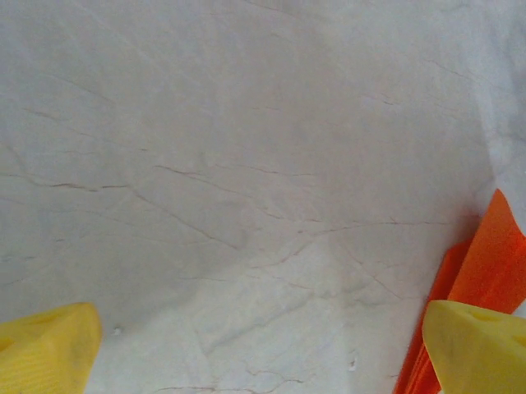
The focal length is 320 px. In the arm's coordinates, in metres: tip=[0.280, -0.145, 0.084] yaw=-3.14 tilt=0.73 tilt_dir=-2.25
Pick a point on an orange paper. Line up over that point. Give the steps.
Orange paper: pixel (485, 272)
Where the gripper would land: (190, 285)
Offset right in the picture ~ 0.234 m
Offset up in the picture ~ -0.009 m (measured parallel to the ground, though from here the point appears above the landing spot)
Picture right, in the arm's axes = (cos(yaw), sin(yaw)) = (cos(-3.14), sin(-3.14)) = (-1.000, -0.002)
Picture up, in the arm's axes = (-sin(yaw), cos(yaw)) = (0.002, -1.000)
Move = offset right * picture right + offset up * picture up = 0.234 * (-1.000, -0.002) + (-0.009) * (0.002, -1.000) = (-0.234, 0.009) m
Goal = tip + move = (0.280, -0.145) + (-0.234, 0.009) = (0.046, -0.136) m
Distance to move = sqrt((-0.234)**2 + 0.009**2) = 0.234 m
Lined up to begin with (within 0.02 m)? 0.234 >= 0.02, so no
